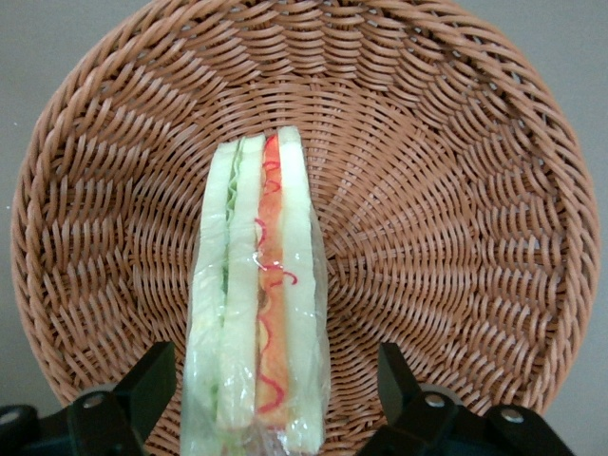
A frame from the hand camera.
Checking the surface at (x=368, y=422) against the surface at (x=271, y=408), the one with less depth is the surface at (x=271, y=408).
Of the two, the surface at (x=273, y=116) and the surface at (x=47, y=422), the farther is the surface at (x=273, y=116).
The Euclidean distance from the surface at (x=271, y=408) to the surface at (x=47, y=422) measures 6.5 centimeters.
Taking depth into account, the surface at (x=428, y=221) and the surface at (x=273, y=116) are 11.0 centimeters apart.
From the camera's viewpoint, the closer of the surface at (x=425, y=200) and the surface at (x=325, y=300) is the surface at (x=325, y=300).
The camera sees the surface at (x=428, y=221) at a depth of 21.9 centimeters.
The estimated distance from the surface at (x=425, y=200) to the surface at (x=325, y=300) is 9.9 centimeters.
